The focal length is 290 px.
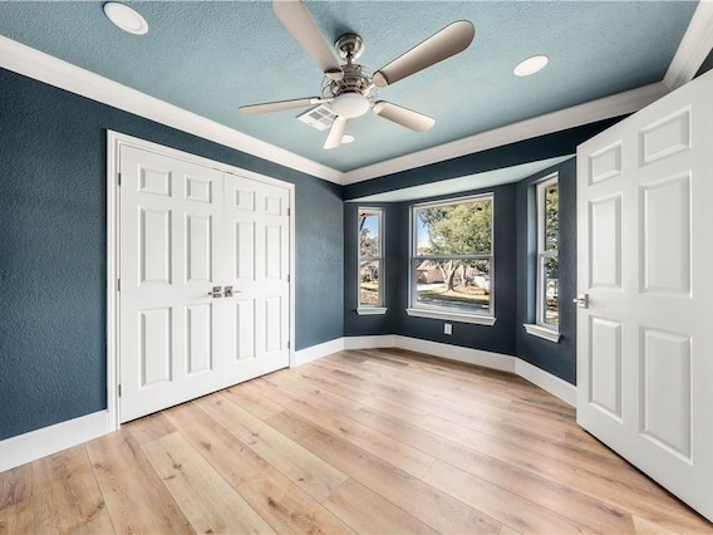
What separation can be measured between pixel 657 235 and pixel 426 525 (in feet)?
6.39

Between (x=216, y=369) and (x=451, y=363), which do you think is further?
(x=451, y=363)

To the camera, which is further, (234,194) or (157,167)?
(234,194)

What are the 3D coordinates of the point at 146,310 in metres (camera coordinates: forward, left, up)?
(2.23, 1.69, -0.35)

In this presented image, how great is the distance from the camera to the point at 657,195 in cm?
173

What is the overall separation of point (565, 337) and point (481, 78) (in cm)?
229

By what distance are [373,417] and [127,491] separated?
1.60 metres

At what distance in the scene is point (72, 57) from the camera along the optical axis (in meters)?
1.73

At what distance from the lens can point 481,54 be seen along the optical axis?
1833 mm

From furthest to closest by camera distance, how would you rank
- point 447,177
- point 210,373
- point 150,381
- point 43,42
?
point 447,177 > point 210,373 > point 150,381 > point 43,42

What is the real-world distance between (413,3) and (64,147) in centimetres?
234

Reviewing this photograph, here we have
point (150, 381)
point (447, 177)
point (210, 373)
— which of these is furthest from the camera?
point (447, 177)

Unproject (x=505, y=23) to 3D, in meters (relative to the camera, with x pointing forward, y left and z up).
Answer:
(1.60, -0.78, 1.30)

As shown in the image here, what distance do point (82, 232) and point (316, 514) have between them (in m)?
2.30

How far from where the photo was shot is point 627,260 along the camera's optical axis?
1.91 metres

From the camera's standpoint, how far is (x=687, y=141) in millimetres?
1584

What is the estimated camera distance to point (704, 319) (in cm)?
150

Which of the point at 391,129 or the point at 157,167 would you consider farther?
the point at 391,129

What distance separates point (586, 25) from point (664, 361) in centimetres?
186

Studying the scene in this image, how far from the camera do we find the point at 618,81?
2160mm

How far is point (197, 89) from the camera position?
82.5 inches

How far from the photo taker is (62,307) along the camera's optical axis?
1.83 meters

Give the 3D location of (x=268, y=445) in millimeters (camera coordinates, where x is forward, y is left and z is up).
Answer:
(1935, 609, -1198)
